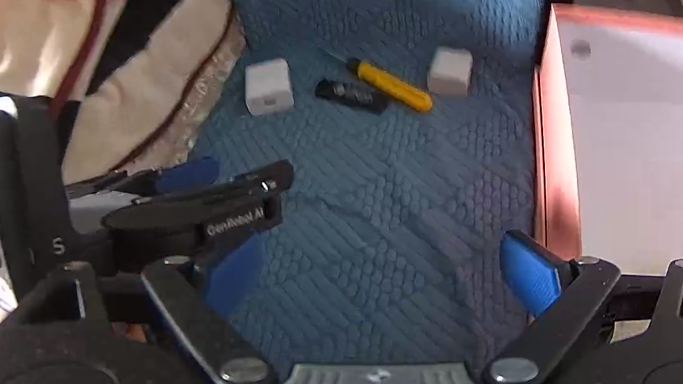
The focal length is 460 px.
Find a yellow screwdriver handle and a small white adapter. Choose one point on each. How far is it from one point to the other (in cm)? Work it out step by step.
Yellow screwdriver handle: pixel (378, 78), depth ≈ 50.4 cm
Small white adapter: pixel (268, 81), depth ≈ 50.7 cm
Gap across the image ≈ 12.5 cm
Depth gap = 50.7 - 50.4 = 0.3 cm
Total distance = √(gap across the image² + depth gap²) = √(12.5² + 0.3²) = 12.5 cm
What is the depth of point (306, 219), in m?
0.420
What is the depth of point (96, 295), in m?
0.068
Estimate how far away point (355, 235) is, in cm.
40.7
